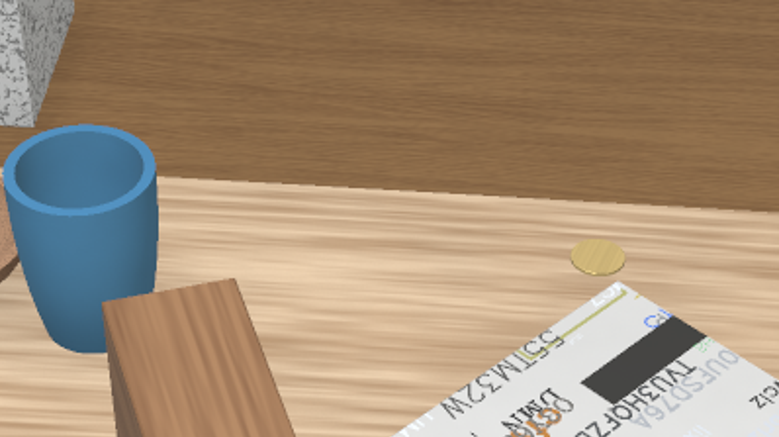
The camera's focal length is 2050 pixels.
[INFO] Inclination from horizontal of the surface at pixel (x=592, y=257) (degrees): 0
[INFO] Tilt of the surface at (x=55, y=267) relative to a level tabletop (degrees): 86
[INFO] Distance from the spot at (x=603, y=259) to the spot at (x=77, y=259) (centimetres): 23.4
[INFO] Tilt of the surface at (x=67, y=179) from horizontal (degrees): 87
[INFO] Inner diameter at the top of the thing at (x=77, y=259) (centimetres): 5.0
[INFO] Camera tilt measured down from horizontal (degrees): 39
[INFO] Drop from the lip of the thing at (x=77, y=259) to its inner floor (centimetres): 7.7
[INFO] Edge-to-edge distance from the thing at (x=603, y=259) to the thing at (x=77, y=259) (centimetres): 18.2
